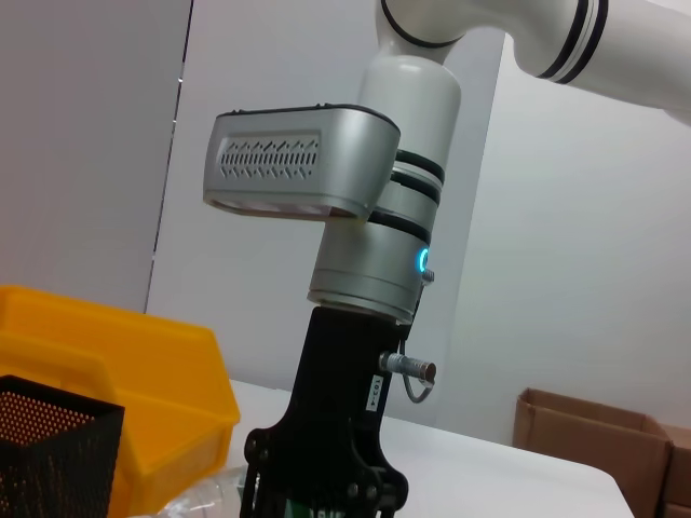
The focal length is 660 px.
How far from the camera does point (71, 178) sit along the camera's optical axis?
682 millimetres

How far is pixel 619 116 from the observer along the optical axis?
2596 millimetres

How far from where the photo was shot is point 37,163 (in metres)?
0.627

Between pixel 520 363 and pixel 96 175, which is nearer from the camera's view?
pixel 96 175

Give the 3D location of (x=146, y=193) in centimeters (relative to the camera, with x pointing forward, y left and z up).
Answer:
(83.4, 24.2, 8.6)

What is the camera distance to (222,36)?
0.858m

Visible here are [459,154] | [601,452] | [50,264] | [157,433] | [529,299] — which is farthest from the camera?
[529,299]

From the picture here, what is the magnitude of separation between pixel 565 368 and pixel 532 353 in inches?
5.48

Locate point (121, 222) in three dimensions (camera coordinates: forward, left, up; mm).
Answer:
(789, 258, 47)

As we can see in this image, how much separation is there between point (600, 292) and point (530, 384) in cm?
46.4

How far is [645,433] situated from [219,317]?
6.531ft

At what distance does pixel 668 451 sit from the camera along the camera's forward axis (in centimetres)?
230.4

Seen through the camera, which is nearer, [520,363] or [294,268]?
[294,268]

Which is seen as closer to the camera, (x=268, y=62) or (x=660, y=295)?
(x=268, y=62)

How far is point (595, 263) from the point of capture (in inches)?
104.29

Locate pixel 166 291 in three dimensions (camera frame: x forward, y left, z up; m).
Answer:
(0.884, 0.229, -0.040)

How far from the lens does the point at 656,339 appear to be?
2638 mm

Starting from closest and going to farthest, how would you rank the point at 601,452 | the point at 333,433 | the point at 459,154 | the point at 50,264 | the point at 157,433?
1. the point at 333,433
2. the point at 157,433
3. the point at 50,264
4. the point at 459,154
5. the point at 601,452

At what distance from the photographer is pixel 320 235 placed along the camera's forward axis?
0.849 meters

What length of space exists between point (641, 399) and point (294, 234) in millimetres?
2272

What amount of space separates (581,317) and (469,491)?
223.8 cm

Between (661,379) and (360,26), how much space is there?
2329 millimetres

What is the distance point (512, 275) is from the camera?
269.1 cm
